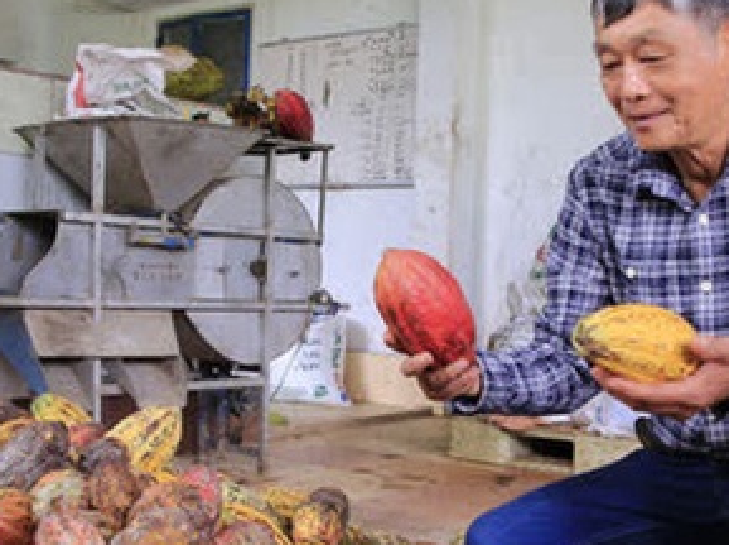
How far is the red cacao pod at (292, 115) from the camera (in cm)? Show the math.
Opposite edges: (293, 90), (294, 141)
Physical size ≈ 24.0 cm
Size in the image = √((294 − 293)² + (141 − 90)²) = 51 px
Focal length ≈ 1030 px
Depth = focal length × physical size / size in the image = 1030 × 24.0 / 51 = 484.7 cm
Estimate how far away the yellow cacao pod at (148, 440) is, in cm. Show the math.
Opposite edges: (104, 436), (182, 436)
Physical size ≈ 17.8 cm
Size in the image = 182 − 104 = 78 px
Depth = focal length × physical size / size in the image = 1030 × 17.8 / 78 = 235.1 cm
